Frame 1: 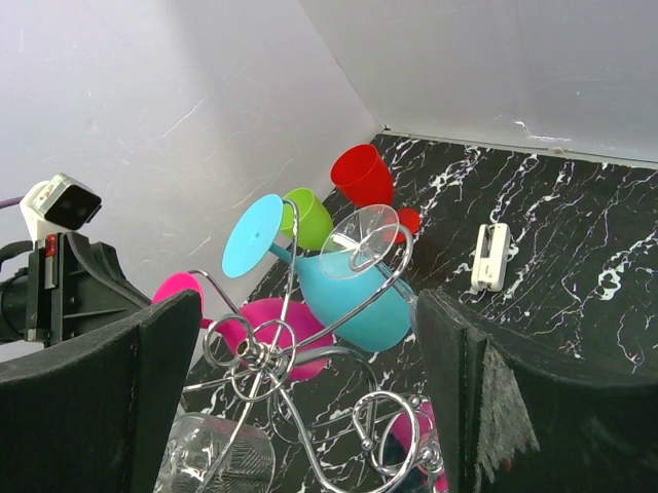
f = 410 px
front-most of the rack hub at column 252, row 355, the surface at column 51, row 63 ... rack hub at column 252, row 355
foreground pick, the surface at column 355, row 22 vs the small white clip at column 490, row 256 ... small white clip at column 490, row 256
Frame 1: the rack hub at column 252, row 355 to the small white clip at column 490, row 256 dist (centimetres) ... 40.8
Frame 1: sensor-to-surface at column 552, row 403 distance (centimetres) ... 6.4
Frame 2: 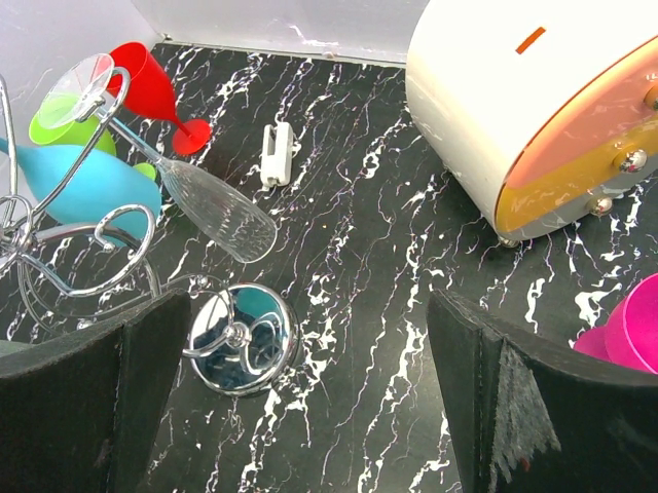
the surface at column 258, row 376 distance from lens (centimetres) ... 47.7
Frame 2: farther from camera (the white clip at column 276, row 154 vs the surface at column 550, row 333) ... white clip at column 276, row 154
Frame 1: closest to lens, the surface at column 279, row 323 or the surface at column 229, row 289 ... surface at column 279, row 323
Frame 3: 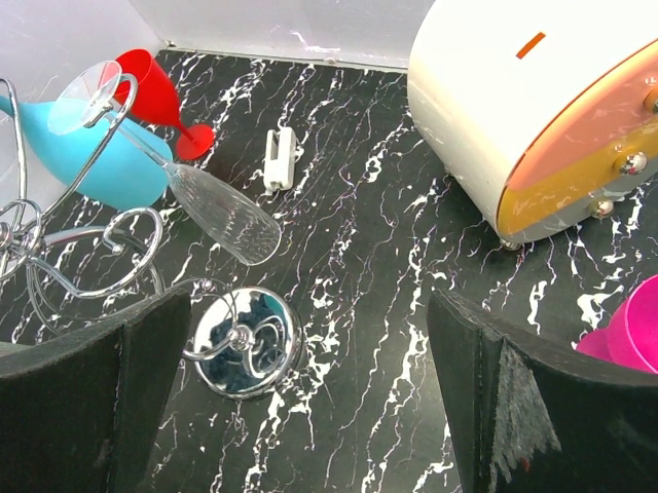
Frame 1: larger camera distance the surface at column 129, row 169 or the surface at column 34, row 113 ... surface at column 129, row 169
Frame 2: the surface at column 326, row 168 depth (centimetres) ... 58.9
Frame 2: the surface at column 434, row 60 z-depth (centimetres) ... 35.1
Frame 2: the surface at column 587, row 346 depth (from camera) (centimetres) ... 40.3
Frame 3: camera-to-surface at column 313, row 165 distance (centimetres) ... 60.8
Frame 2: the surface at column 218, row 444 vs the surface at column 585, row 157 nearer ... surface at column 585, row 157
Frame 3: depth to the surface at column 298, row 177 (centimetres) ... 60.8
